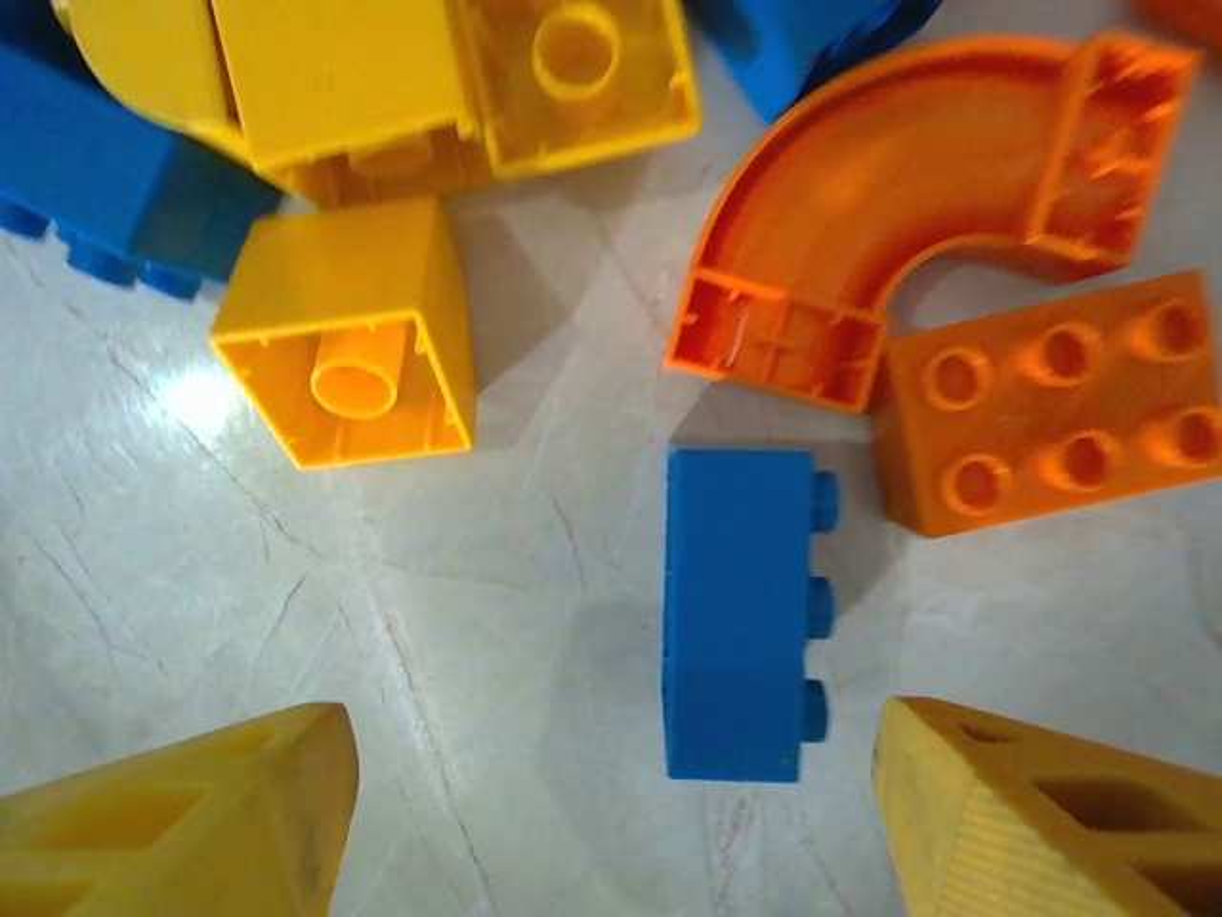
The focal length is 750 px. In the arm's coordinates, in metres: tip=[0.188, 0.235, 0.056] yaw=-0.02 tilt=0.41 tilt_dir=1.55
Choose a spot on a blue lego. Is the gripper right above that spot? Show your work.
Blue lego: at (745, 507)
Where the gripper would land: (613, 640)
Offset right in the picture: about 0.018 m
Offset up in the picture: about 0.028 m
Picture right, in the arm's axes = (cos(yaw), sin(yaw)) = (cos(-0.02), sin(-0.02)) = (1.000, -0.020)
Picture up, in the arm's axes = (-sin(yaw), cos(yaw)) = (0.020, 1.000)
Move = offset right * picture right + offset up * picture up = 0.018 * (1.000, -0.020) + 0.028 * (0.020, 1.000) = (0.019, 0.028) m
Goal = tip + move = (0.188, 0.235) + (0.019, 0.028) = (0.207, 0.263) m
Distance to move = sqrt(0.019^2 + 0.028^2) = 0.034 m
Lined up (within 0.02 m)? 0.034 >= 0.02, so no
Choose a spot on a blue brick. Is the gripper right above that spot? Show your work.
Blue brick: at (146, 205)
Where the gripper would land: (613, 640)
Offset right in the picture: about -0.065 m
Offset up in the picture: about 0.073 m
Picture right, in the arm's axes = (cos(yaw), sin(yaw)) = (cos(-0.02), sin(-0.02)) = (1.000, -0.020)
Picture up, in the arm's axes = (-sin(yaw), cos(yaw)) = (0.020, 1.000)
Move = offset right * picture right + offset up * picture up = -0.065 * (1.000, -0.020) + 0.073 * (0.020, 1.000) = (-0.064, 0.074) m
Goal = tip + move = (0.188, 0.235) + (-0.064, 0.074) = (0.124, 0.309) m
Distance to move = sqrt((-0.064)^2 + 0.074^2) = 0.098 m
Lined up (within 0.02 m)? 0.098 >= 0.02, so no
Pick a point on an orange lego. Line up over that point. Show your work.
Orange lego: at (1075, 402)
Where the gripper would land: (613, 640)
Offset right in the picture: about 0.070 m
Offset up in the picture: about 0.042 m
Picture right, in the arm's axes = (cos(yaw), sin(yaw)) = (cos(-0.02), sin(-0.02)) = (1.000, -0.020)
Picture up, in the arm's axes = (-sin(yaw), cos(yaw)) = (0.020, 1.000)
Move = offset right * picture right + offset up * picture up = 0.070 * (1.000, -0.020) + 0.042 * (0.020, 1.000) = (0.071, 0.041) m
Goal = tip + move = (0.188, 0.235) + (0.071, 0.041) = (0.259, 0.276) m
Distance to move = sqrt(0.071^2 + 0.041^2) = 0.082 m
Already lined up (within 0.02 m)? 0.082 >= 0.02, so no
